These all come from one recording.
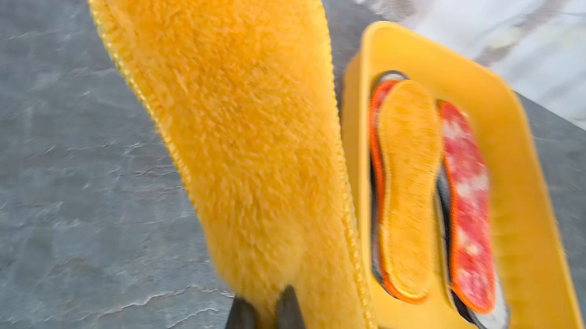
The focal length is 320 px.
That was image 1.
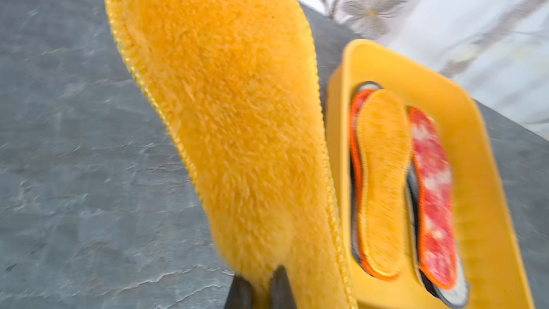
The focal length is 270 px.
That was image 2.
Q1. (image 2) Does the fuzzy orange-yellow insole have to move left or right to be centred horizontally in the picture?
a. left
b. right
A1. a

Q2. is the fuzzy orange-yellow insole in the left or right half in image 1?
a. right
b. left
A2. a

